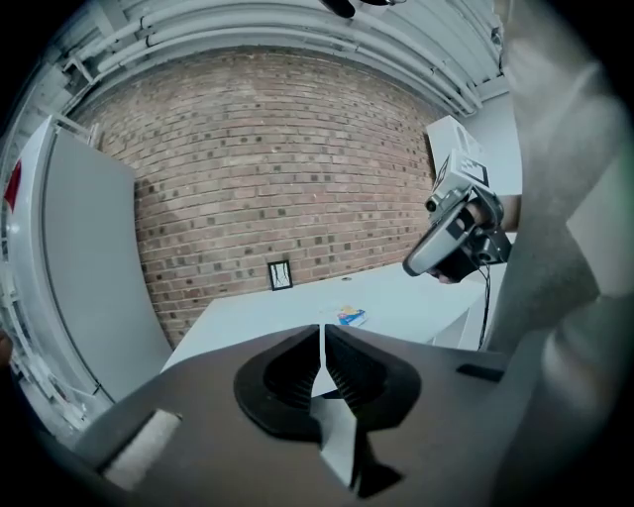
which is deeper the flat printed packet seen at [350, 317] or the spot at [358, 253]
spot at [358, 253]

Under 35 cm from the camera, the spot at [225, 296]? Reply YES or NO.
NO

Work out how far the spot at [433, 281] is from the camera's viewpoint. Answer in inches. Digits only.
25.6

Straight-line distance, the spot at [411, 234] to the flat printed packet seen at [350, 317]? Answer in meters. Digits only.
0.971

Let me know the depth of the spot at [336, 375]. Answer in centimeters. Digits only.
9.0

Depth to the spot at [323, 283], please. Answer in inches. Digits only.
32.2

